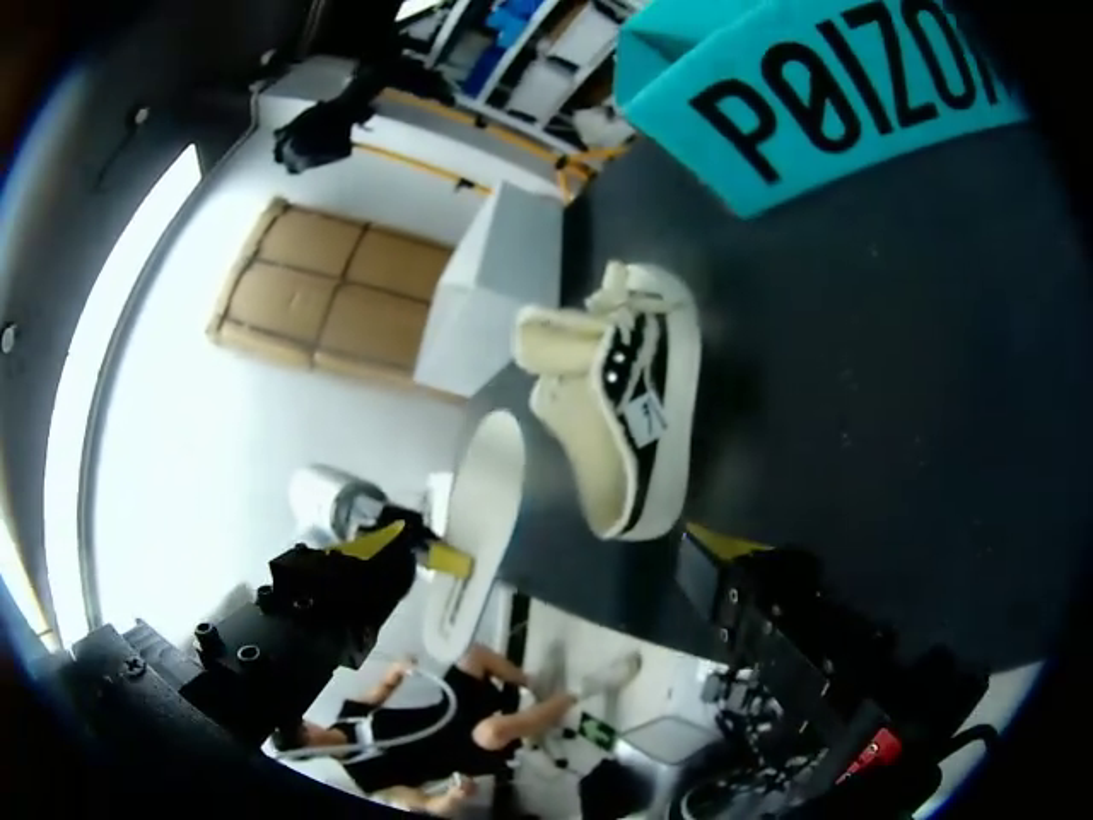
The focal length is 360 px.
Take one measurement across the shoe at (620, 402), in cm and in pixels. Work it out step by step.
Physical span ~ 13.8 cm
Opposite edges: (530, 402), (694, 402)
Span in the image = 694 - 530 = 164 px
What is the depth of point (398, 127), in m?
1.57
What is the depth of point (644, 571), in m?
0.28
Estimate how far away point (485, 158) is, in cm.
184.2
